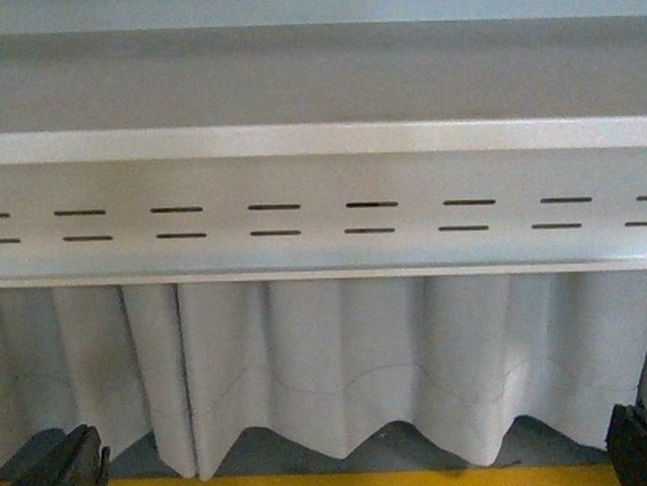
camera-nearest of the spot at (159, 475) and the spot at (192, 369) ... The spot at (192, 369)
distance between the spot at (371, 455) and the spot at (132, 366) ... 328 millimeters
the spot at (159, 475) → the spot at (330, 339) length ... 298 millimeters
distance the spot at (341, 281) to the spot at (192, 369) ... 191 millimeters
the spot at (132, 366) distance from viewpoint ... 717 millimeters
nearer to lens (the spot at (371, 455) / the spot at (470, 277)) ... The spot at (470, 277)
